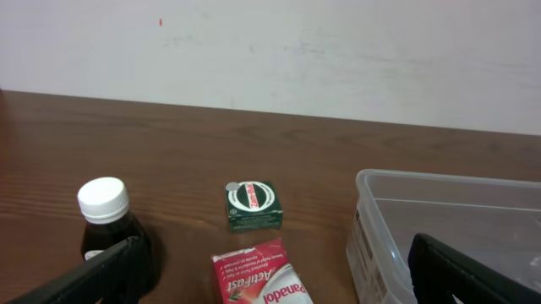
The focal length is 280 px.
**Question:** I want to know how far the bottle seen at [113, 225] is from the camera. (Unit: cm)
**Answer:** 20.1 centimetres

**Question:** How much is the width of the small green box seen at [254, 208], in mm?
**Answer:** 63 millimetres

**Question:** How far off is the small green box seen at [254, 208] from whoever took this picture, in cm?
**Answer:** 32.1 centimetres

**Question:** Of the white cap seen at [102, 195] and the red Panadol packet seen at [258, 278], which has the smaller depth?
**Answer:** the white cap

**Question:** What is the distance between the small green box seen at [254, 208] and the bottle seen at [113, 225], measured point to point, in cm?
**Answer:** 15.4 centimetres

